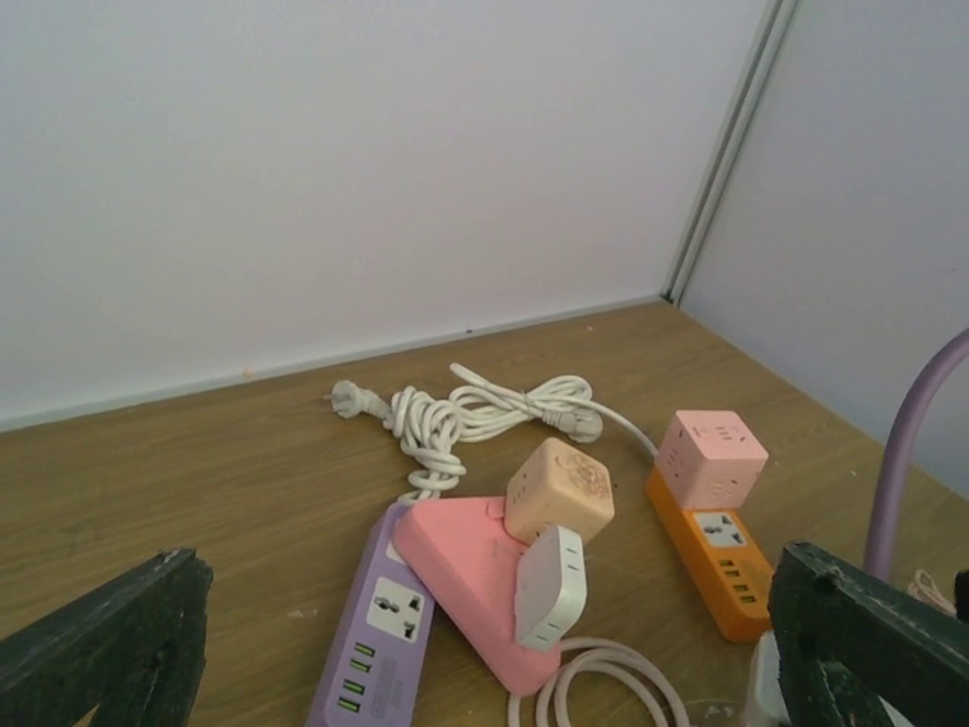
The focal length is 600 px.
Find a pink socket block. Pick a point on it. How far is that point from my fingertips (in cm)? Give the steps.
Where the fingertips would meet: pixel (486, 582), depth ≈ 9.5 cm
Pink socket block: pixel (712, 458), depth ≈ 45.5 cm
Ahead = object depth - fingertip depth = 45.5 - 9.5 = 36.0 cm
Right of the fingertips ≈ 17.6 cm
Down from the fingertips ≈ 3.4 cm
Total distance = sqrt(ahead^2 + right^2 + down^2) = sqrt(36.0^2 + 17.6^2 + 3.4^2) = 40.2 cm
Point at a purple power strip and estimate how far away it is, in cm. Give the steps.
Location: (371, 673)
Opposite edges: (344, 611), (428, 638)
Apparent size = sqrt((428 - 344)^2 + (638 - 611)^2) = 88 px
Physical size ≈ 5.3 cm
Distance = focal length * physical size / apparent size = 600 * 5.3 / 88 = 36.1 cm
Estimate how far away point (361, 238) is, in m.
0.592
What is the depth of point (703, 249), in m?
0.891
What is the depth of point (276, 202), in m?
0.525
